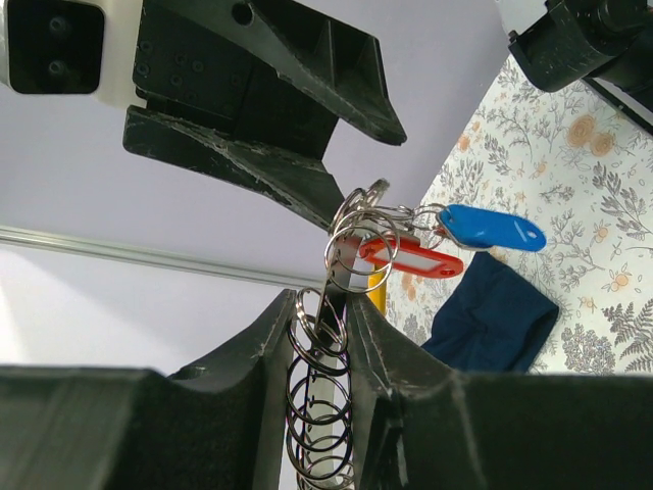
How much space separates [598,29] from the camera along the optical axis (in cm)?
33.3

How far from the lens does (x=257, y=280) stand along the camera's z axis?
3.431 feet

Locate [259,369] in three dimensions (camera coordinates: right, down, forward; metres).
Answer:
(-0.013, 0.023, 0.077)

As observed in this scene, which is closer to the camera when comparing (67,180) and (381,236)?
(381,236)

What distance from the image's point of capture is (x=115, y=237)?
94.1 cm

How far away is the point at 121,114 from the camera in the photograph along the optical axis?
73.2cm

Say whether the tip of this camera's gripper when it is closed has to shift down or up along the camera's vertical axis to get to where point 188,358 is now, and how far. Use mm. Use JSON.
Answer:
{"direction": "down", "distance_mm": 214}

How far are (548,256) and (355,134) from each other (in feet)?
1.454

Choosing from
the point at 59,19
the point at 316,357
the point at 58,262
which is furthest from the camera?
the point at 58,262

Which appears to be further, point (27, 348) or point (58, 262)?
point (58, 262)

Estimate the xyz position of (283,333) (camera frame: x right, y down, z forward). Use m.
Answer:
(-0.012, 0.022, 0.106)

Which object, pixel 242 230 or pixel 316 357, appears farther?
pixel 242 230

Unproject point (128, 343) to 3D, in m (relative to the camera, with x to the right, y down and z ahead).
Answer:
(-0.422, 0.196, 0.826)

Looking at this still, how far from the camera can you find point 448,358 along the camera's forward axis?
1.963ft

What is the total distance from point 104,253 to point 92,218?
3.56 inches

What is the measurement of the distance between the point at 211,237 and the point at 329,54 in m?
0.851

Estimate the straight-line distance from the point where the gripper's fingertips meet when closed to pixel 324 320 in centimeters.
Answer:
2.7

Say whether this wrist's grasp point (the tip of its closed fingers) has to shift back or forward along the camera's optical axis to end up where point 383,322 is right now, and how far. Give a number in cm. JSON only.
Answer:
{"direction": "back", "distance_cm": 4.2}

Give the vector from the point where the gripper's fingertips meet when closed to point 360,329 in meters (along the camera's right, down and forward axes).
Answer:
(0.012, 0.002, -0.046)

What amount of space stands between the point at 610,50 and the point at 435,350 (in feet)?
1.438

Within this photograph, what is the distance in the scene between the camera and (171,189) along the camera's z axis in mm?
856

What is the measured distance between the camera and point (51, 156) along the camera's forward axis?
780 mm

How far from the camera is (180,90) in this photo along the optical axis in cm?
18.7

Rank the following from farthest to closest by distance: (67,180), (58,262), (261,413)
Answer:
(58,262)
(67,180)
(261,413)

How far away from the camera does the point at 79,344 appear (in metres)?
0.792

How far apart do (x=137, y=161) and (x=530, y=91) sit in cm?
72.5

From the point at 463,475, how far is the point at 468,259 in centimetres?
65.7
